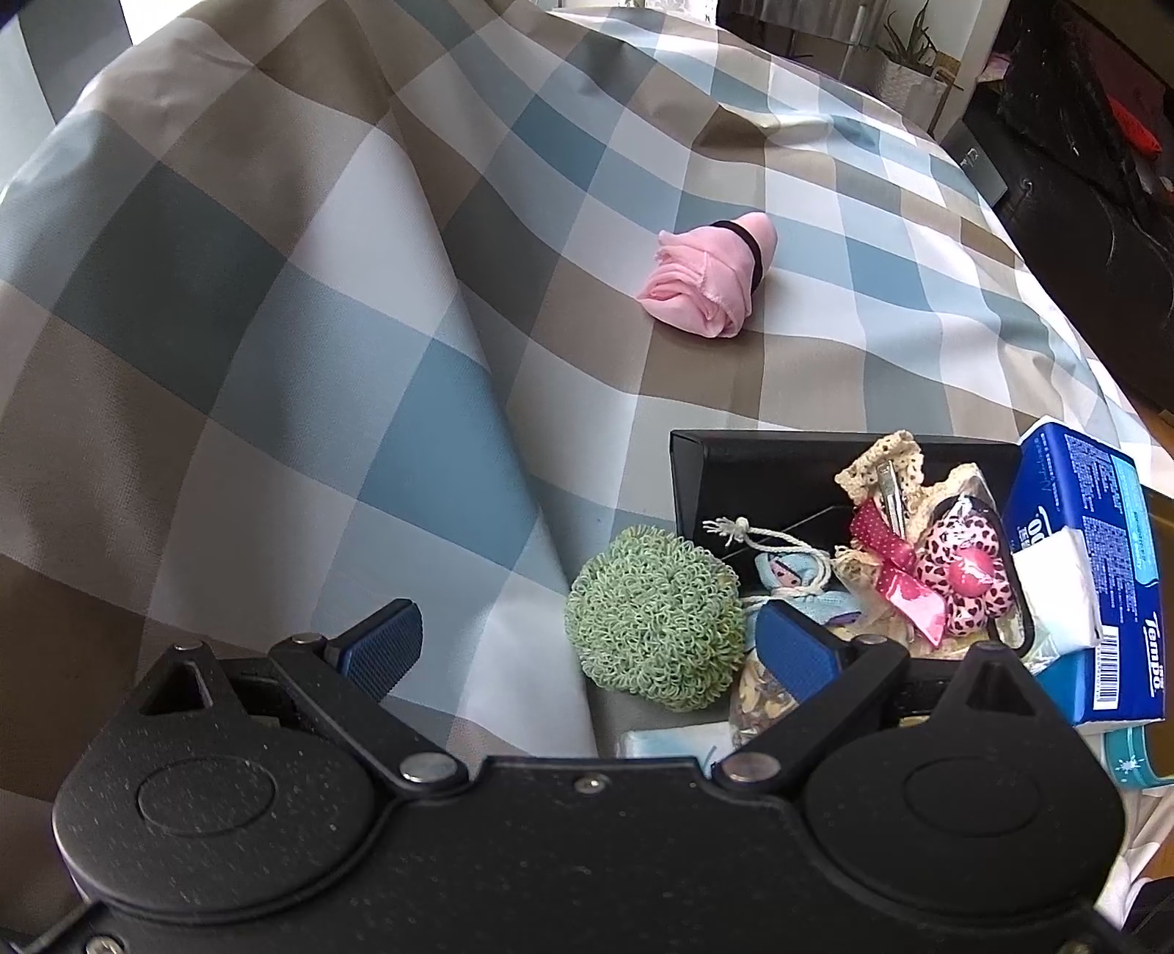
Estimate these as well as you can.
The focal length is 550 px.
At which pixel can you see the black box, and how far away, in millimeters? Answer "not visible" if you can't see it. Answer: column 763, row 470, 194 mm
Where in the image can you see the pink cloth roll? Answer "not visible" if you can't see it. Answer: column 707, row 274
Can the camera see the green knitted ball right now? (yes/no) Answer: Yes
